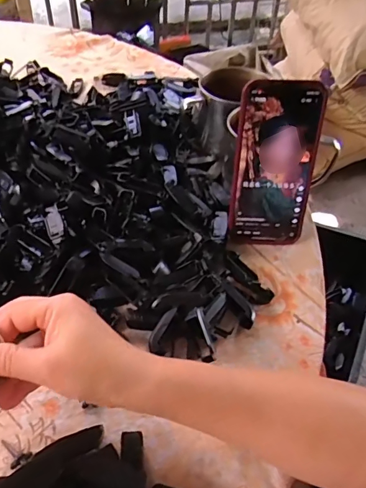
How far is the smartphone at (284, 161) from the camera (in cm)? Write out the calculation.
Edge pixels: (286, 80), (269, 244)
Actual span across the line of sight ≈ 16.3 cm
Span in pixels = √((286 - 269)² + (244 - 80)²) = 165 px
Focal length ≈ 430 px
Depth = focal length × actual span / span in pixels = 430 × 16.3 / 165 = 42.5 cm
